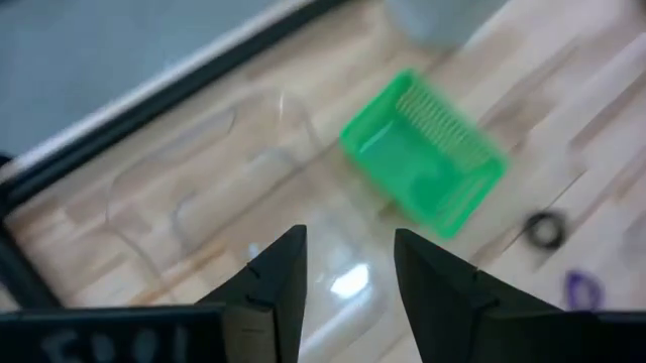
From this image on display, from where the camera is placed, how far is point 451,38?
1.318ft

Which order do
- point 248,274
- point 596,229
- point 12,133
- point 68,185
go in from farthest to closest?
point 12,133 > point 596,229 > point 68,185 > point 248,274

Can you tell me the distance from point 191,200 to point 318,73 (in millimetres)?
210

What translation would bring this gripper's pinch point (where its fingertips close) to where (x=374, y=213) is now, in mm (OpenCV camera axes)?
(46, 14, 267)

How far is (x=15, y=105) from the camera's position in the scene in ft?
3.675

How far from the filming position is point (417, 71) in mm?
420

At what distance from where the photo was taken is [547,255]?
1.310ft

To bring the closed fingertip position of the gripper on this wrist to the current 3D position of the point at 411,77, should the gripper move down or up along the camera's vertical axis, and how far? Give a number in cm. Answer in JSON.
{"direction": "up", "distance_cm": 13.4}

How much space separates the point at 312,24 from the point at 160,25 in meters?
1.125

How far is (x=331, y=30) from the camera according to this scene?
41.1 cm

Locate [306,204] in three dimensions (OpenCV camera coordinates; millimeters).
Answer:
(-22, 22, 367)

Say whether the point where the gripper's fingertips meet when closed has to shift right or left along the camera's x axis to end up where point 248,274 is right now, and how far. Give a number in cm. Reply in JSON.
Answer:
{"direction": "left", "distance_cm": 2.7}

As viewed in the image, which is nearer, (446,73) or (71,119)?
(446,73)

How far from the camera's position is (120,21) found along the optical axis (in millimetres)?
1232

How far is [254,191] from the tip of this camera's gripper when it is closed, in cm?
26.7

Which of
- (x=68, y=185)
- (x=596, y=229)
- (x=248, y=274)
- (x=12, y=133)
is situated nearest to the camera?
(x=248, y=274)

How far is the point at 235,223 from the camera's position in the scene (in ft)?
1.152

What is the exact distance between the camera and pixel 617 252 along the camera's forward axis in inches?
16.34

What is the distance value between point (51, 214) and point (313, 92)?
0.997ft

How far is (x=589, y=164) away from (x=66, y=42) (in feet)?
5.212

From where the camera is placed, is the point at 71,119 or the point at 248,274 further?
the point at 71,119

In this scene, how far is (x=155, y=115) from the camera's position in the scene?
35.7cm

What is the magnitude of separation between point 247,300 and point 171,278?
1.036ft

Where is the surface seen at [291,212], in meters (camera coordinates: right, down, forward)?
(-0.038, 0.031, 0.362)

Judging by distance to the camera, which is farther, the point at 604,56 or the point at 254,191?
the point at 604,56

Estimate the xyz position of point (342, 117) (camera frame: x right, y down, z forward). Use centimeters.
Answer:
(2.0, -8.0, 39.3)

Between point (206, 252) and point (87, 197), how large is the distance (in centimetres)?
13.4
